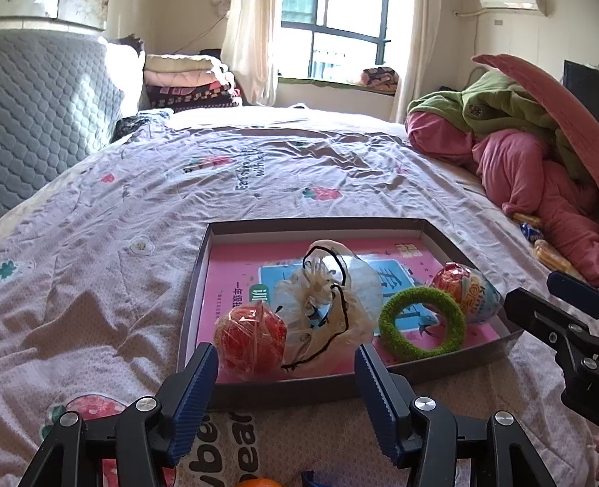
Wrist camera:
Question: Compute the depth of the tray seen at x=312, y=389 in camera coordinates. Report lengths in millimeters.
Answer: approx. 166 millimeters

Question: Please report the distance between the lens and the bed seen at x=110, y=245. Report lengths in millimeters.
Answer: approx. 306 millimeters

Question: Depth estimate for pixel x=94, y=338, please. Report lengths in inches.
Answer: approx. 8.1 inches

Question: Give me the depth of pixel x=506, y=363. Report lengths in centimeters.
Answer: approx. 20.5 centimeters

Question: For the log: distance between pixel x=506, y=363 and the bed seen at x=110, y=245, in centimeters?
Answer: approx. 47.4 centimeters

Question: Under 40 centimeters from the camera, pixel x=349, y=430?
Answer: yes

